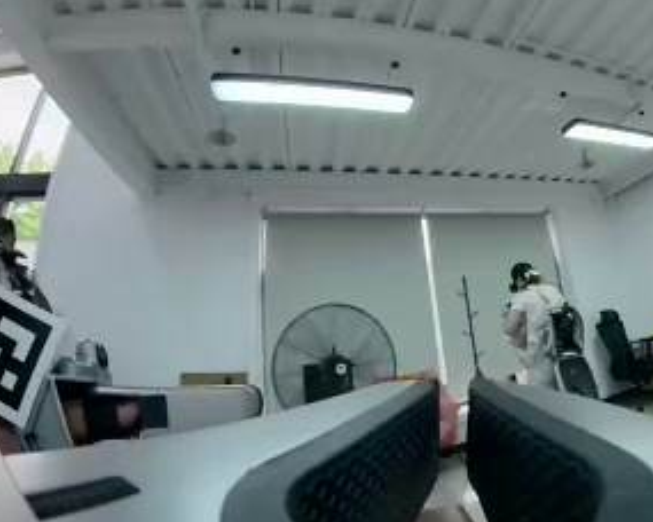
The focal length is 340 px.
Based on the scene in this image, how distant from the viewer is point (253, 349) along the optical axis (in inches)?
132.43

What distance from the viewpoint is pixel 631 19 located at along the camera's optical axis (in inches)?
48.12

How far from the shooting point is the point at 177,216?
3.55 meters

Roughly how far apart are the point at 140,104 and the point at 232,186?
122.4 cm

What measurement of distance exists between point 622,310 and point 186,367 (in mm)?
4778

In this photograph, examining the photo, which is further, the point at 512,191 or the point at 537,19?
the point at 512,191

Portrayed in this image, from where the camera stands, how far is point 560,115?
229.5 centimetres

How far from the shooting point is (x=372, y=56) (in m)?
1.96

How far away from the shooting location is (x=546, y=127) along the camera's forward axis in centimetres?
249.2

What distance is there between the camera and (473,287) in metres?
3.50

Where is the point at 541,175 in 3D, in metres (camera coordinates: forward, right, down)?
(3.431, 2.487, -0.996)

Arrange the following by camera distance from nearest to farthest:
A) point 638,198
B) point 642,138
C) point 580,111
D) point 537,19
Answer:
point 537,19 < point 642,138 < point 580,111 < point 638,198

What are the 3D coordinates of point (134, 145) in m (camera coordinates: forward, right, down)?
(3.028, -1.753, -0.950)

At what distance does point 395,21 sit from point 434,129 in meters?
1.19

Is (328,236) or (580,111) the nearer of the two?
(580,111)

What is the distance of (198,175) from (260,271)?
1.15 meters

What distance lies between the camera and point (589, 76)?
170.4 centimetres
